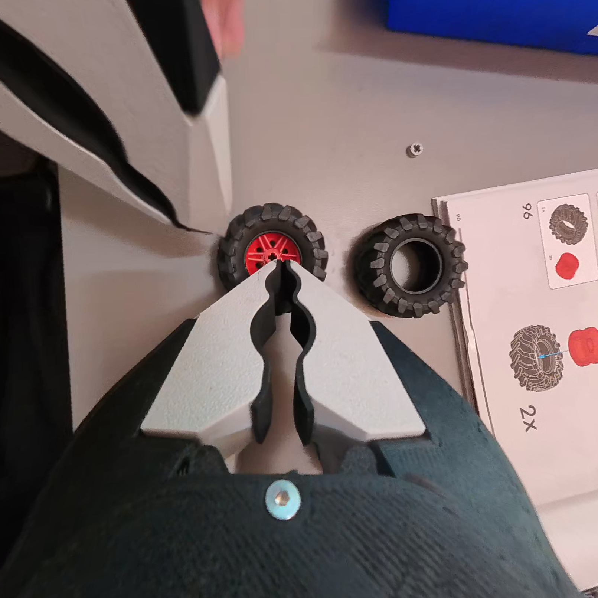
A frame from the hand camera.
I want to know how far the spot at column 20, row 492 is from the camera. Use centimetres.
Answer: Close to 15.9 centimetres.
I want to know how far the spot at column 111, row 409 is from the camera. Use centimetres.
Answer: Close to 6.6 centimetres.
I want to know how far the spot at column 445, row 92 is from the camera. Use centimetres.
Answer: Close to 17.9 centimetres.
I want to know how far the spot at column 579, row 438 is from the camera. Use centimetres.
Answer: Close to 19.5 centimetres.
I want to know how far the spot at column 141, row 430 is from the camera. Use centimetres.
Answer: Close to 6.3 centimetres.
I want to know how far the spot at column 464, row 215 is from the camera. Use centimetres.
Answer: Close to 18.0 centimetres.
